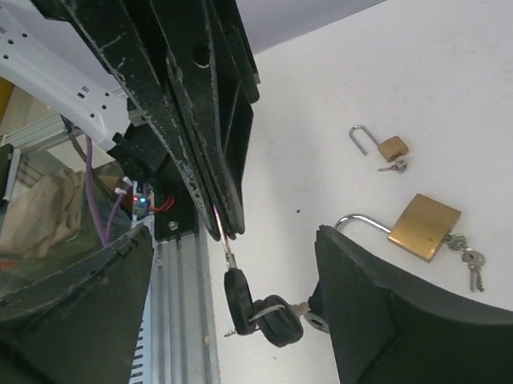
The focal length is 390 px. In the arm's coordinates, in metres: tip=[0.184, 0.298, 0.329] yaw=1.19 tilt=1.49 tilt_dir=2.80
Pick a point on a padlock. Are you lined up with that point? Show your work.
Padlock: at (427, 221)
Going straight down, the gripper lands at: (351, 367)
Error right in the image ≈ 0.107 m
Error up in the image ≈ 0.139 m
Image right, in the arm's axes = (cos(yaw), sin(yaw)) = (cos(1.19), sin(1.19)) = (0.372, 0.928)
Image up, in the arm's axes = (-sin(yaw), cos(yaw)) = (-0.928, 0.372)
Move = error right × image right + error up × image up = 0.107 × (0.372, 0.928) + 0.139 × (-0.928, 0.372) = (-0.089, 0.151) m
New position = tip + move = (0.184, 0.298) + (-0.089, 0.151) = (0.095, 0.449) m
Length of the move = √((-0.089)² + 0.151²) = 0.175 m
Lined up (within 0.02 m)? 0.175 ≥ 0.02, so no
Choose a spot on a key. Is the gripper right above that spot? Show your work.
Key: at (472, 259)
Going straight down, the gripper lands at: (351, 367)
Error right in the image ≈ 0.140 m
Error up in the image ≈ 0.095 m
Image right, in the arm's axes = (cos(yaw), sin(yaw)) = (cos(1.19), sin(1.19)) = (0.372, 0.928)
Image up, in the arm's axes = (-sin(yaw), cos(yaw)) = (-0.928, 0.372)
Move = error right × image right + error up × image up = 0.140 × (0.372, 0.928) + 0.095 × (-0.928, 0.372) = (-0.036, 0.165) m
New position = tip + move = (0.184, 0.298) + (-0.036, 0.165) = (0.148, 0.463) m
Length of the move = √((-0.036)² + 0.165²) = 0.169 m
Lined up (within 0.02 m)? 0.169 ≥ 0.02, so no
